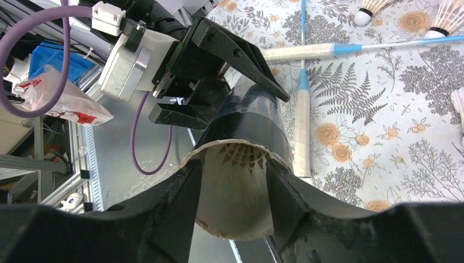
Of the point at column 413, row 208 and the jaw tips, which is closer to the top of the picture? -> The jaw tips are nearer the top of the picture than the point at column 413, row 208.
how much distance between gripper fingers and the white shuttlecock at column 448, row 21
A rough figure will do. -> About 42 centimetres straight-line.
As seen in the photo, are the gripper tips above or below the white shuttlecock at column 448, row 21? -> The gripper tips appear below the white shuttlecock at column 448, row 21 in the photo.
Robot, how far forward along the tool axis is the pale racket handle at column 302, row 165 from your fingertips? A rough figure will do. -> It's 13 centimetres.
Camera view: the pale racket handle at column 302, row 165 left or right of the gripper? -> That's right.
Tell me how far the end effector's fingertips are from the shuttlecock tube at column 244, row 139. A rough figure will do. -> 3 centimetres in a straight line.
